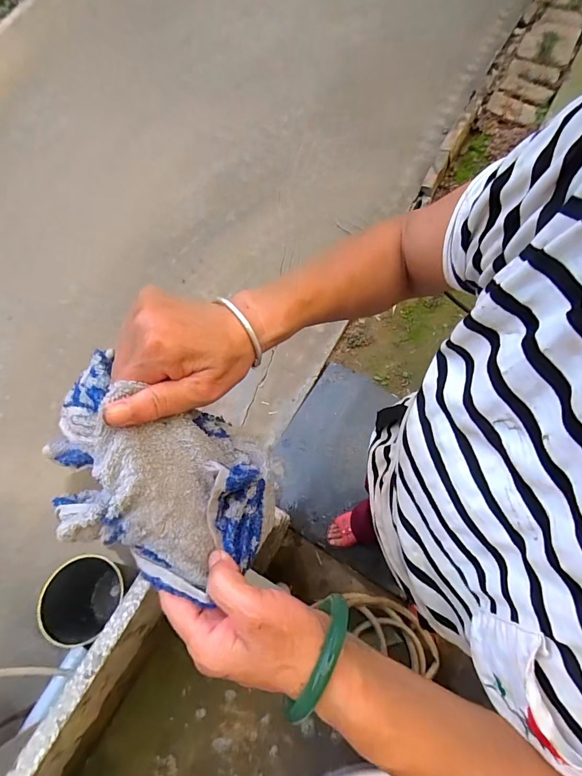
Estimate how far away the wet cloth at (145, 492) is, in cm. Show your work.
Edge pixels: (60, 411), (266, 537)
Real span ≈ 16.0 cm
Span in pixels = √((266 - 60)² + (537 - 411)²) = 241 px
Focal length ≈ 380 px
Distance from the camera = focal length · real span / span in pixels = 380 · 16.0 / 241 = 25.2 cm
